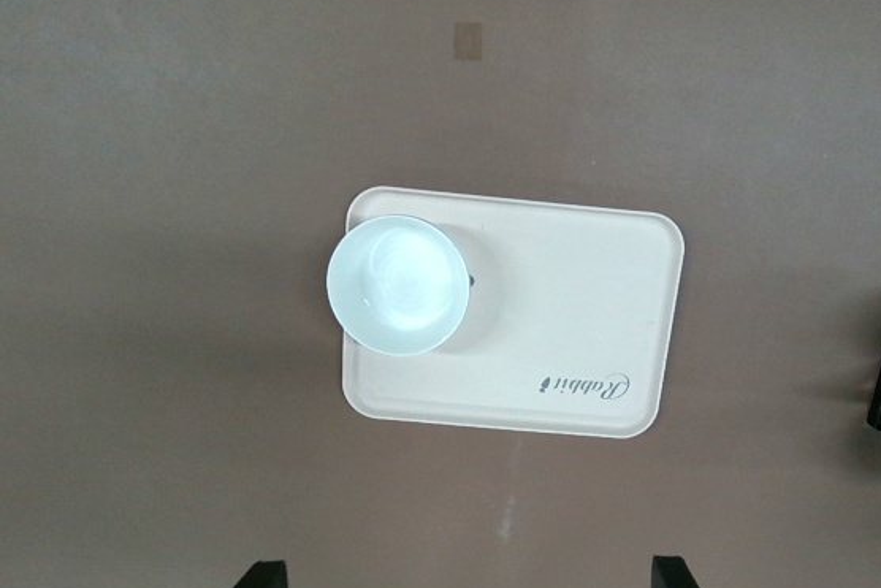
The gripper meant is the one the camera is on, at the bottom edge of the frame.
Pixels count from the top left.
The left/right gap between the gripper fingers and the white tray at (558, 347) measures 5 cm right.
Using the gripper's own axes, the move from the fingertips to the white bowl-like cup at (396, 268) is 9 cm left, 9 cm up and 40 cm forward.
